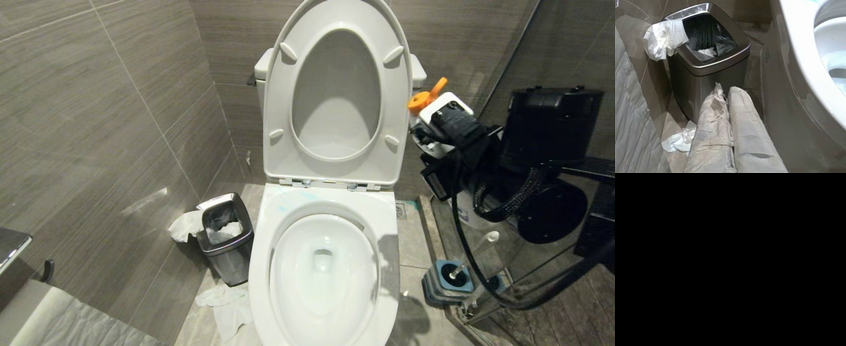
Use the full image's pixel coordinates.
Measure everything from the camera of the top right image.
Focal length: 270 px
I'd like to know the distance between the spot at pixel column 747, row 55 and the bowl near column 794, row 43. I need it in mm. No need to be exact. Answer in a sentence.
The distance separating the spot at pixel column 747, row 55 and the bowl near column 794, row 43 is roughly 190 millimeters.

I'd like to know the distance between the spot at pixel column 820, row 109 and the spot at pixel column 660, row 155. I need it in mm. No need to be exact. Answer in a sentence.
The distance separating the spot at pixel column 820, row 109 and the spot at pixel column 660, row 155 is roughly 272 millimeters.

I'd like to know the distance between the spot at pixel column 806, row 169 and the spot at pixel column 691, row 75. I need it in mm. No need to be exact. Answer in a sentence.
The distance separating the spot at pixel column 806, row 169 and the spot at pixel column 691, row 75 is roughly 417 millimeters.

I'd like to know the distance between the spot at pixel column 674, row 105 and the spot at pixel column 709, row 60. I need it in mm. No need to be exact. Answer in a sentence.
The distance separating the spot at pixel column 674, row 105 and the spot at pixel column 709, row 60 is roughly 334 millimeters.

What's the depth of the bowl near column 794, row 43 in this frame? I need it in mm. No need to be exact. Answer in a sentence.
The bowl near column 794, row 43 is at a depth of 512 millimeters.

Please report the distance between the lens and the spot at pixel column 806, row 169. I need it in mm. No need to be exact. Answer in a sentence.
The spot at pixel column 806, row 169 is at a depth of 750 millimeters.

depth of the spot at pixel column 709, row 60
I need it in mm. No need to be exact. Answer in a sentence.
The spot at pixel column 709, row 60 is at a depth of 641 millimeters.

